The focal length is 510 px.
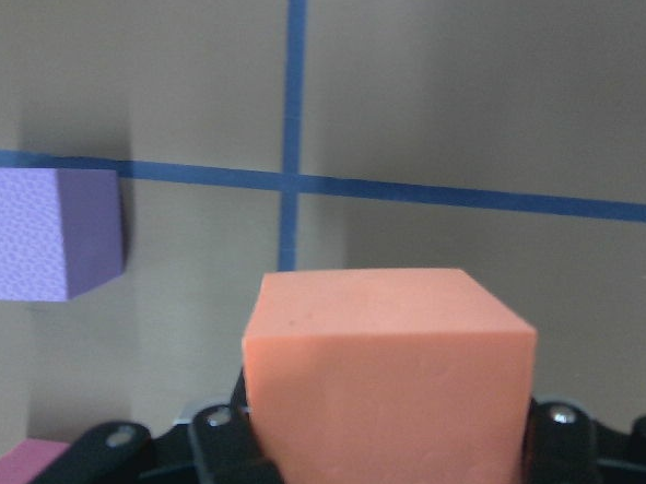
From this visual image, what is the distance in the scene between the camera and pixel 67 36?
0.276 meters

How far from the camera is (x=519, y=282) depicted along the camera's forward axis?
28.2 centimetres

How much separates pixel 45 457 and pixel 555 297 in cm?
30.2

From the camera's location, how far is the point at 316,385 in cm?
11.1

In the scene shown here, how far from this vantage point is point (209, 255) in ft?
0.949

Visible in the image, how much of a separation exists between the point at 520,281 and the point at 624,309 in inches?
2.38

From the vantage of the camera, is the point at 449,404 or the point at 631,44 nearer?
the point at 449,404

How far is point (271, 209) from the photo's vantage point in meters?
0.283

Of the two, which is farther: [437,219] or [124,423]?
[437,219]

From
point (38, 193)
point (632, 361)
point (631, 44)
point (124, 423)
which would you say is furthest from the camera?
point (632, 361)

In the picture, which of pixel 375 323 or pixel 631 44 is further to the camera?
pixel 631 44

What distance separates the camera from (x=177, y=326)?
0.973ft

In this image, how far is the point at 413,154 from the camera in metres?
0.275

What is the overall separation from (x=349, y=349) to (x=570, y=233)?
213 mm

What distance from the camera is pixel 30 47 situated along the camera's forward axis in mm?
278

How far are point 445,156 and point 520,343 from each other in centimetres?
17.9

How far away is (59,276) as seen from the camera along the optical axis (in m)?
0.230

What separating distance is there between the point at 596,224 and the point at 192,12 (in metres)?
0.244

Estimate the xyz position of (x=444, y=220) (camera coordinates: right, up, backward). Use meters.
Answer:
(0.067, 0.012, -0.279)

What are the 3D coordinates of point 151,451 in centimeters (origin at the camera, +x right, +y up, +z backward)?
(-3.3, -4.0, -9.9)

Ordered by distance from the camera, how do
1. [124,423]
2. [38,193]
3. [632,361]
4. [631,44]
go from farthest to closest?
1. [632,361]
2. [631,44]
3. [38,193]
4. [124,423]

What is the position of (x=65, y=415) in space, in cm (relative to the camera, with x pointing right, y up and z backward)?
(-15.4, -10.4, -30.9)

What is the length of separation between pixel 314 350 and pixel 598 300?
0.232 m
